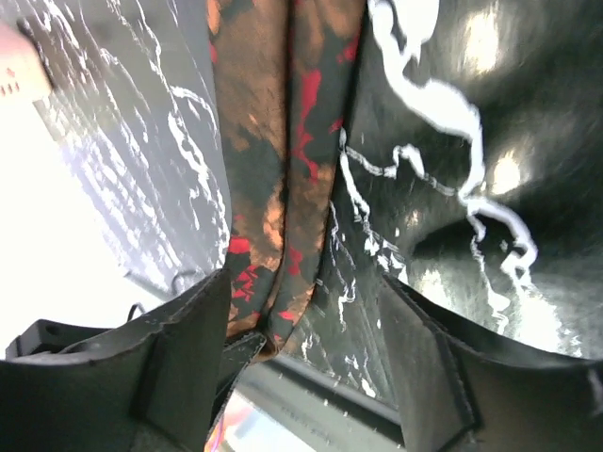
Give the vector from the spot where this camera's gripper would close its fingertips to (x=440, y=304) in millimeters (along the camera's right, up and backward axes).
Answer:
(57, -11, -1)

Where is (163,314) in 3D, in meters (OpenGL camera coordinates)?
(-0.037, -0.022, -0.096)

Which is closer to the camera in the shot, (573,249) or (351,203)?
(573,249)

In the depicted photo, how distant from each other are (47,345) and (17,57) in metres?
0.313

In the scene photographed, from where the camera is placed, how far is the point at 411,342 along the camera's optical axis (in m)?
0.101

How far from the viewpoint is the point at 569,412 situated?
45 mm

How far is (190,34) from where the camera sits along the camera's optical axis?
6.76 inches

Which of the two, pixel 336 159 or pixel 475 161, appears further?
pixel 336 159

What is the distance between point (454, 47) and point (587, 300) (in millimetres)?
82

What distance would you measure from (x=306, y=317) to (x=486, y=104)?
180mm

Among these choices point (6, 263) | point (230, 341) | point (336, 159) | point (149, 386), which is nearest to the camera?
point (149, 386)

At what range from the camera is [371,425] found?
269 millimetres

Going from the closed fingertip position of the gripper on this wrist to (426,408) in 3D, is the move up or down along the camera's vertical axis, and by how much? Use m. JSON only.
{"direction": "down", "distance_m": 0.024}

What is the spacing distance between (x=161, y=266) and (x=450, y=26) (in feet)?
1.444

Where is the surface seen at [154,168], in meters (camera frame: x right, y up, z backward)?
(-0.123, 0.050, -0.298)

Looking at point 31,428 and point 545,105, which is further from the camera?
point 545,105

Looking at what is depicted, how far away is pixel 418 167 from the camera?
12.3 cm

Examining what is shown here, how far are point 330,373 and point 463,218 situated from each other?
0.605 feet

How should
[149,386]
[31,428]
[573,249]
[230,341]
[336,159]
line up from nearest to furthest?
[31,428], [149,386], [573,249], [336,159], [230,341]

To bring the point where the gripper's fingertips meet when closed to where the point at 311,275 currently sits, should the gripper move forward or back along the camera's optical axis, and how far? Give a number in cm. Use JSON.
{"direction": "forward", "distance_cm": 5.4}

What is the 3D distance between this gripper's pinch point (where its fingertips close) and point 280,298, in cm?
8.4

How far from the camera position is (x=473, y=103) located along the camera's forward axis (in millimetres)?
100

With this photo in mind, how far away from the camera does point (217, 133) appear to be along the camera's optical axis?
0.663 feet

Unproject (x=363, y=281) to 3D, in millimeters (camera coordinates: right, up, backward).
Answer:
(28, -25, -180)

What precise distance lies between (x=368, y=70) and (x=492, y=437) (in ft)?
0.339

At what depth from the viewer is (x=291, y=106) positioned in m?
0.141

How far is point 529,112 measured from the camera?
92 millimetres
